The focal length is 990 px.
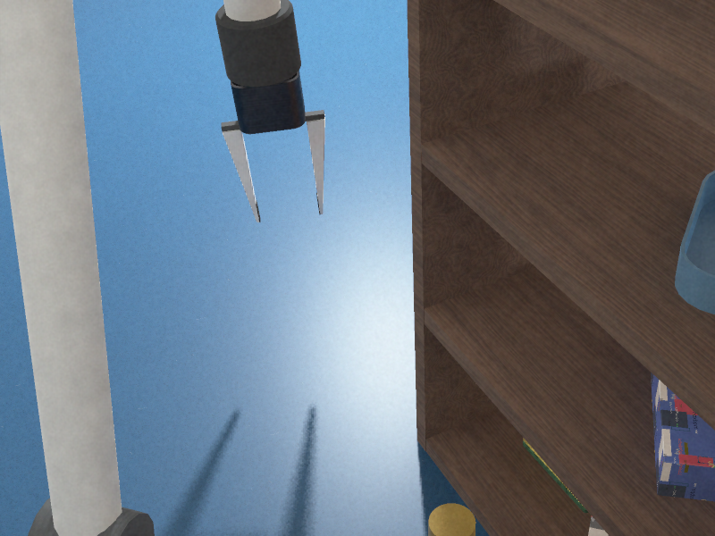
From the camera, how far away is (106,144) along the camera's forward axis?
4.946 feet

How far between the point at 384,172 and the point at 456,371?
1.704 ft

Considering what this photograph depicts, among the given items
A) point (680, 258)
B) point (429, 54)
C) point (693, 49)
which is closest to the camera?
point (693, 49)

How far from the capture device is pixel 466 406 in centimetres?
97.8

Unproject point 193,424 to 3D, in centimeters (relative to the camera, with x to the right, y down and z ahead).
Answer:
(-17.1, 16.3, 103.2)

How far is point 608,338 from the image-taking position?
2.727 feet

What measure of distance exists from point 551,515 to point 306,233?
53.9cm

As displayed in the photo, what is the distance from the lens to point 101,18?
74.52 inches

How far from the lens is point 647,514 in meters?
0.69

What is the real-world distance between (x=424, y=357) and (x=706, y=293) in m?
0.36

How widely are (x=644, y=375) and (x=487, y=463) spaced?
8.33 inches

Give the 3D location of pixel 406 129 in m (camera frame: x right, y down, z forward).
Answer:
(0.073, -0.208, 1.495)

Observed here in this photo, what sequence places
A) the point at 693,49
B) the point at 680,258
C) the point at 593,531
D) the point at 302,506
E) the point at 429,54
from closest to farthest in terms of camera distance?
the point at 693,49, the point at 680,258, the point at 429,54, the point at 593,531, the point at 302,506

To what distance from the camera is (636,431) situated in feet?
2.45

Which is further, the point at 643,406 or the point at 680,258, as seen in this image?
the point at 643,406

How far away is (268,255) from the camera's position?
1261 millimetres

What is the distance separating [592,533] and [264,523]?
0.30m

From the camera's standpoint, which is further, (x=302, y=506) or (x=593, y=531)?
(x=302, y=506)

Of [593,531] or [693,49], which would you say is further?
[593,531]

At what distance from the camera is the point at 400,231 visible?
128.6 cm

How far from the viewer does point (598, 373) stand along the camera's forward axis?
0.80 m

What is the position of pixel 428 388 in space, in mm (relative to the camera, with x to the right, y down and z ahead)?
(67, 113, 935)

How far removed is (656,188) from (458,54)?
175mm
